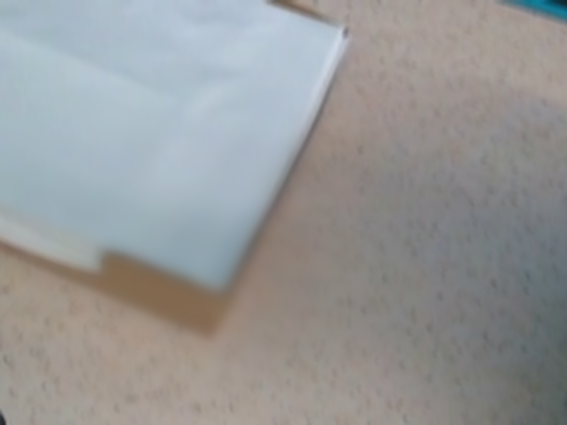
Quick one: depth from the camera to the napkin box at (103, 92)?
38.2 cm.
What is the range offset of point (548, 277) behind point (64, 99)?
6.7 cm.
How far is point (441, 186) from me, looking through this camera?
46.7 cm.
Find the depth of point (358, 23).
53.6 cm.
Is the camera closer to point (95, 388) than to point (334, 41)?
Yes.
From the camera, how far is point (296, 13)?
43.9 cm.
